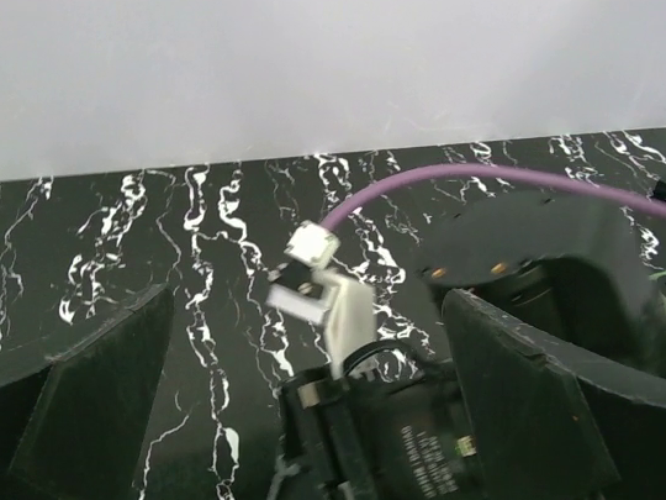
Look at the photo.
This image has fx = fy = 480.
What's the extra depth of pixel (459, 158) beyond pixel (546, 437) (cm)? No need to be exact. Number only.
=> 55
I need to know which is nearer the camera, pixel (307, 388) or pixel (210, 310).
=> pixel (307, 388)
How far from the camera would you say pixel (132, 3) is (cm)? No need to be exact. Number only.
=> 43
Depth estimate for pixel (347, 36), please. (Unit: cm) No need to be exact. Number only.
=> 51
